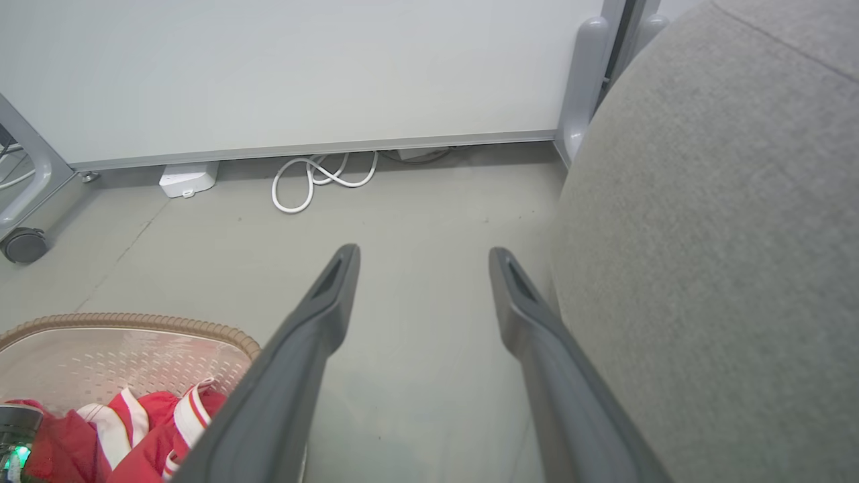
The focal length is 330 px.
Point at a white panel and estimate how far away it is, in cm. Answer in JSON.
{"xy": [302, 67], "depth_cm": 47.4}
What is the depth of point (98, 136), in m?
0.564
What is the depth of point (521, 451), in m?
0.319
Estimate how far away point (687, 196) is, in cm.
13.4
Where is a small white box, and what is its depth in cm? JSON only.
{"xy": [188, 180], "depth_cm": 62.4}
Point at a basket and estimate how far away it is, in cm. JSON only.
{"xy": [133, 325], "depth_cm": 26.8}
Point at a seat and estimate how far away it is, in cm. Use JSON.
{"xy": [725, 268], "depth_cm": 11.3}
